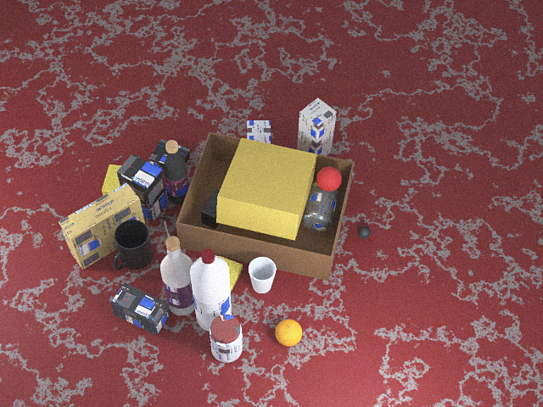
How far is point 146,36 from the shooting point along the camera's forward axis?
2.501m

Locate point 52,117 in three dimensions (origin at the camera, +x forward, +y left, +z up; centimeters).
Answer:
(231.8, 63.8, 25.1)

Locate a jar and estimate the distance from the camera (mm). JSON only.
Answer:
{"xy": [319, 209], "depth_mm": 2067}

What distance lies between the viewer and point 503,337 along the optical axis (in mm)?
1970

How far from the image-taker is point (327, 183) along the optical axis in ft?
6.734

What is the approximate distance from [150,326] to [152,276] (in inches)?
6.40

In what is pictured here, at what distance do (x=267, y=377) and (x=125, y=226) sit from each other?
52.2 centimetres

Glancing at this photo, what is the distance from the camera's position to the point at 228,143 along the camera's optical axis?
216.4cm

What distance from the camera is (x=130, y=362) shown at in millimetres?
1917

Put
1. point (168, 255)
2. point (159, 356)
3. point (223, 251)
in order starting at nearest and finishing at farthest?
point (168, 255) < point (159, 356) < point (223, 251)

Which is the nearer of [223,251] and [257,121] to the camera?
[223,251]

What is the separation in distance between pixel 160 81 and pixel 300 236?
676 mm

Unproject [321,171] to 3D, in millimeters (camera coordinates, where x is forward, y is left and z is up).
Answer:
(2063, -131, 82)

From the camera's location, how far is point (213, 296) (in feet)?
5.906

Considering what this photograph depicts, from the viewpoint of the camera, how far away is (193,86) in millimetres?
2394

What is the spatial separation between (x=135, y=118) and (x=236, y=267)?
590mm

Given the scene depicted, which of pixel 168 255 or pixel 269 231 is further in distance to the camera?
pixel 269 231

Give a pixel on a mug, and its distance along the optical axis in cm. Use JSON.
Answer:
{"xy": [132, 238], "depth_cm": 208.1}

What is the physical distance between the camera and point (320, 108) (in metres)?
2.124
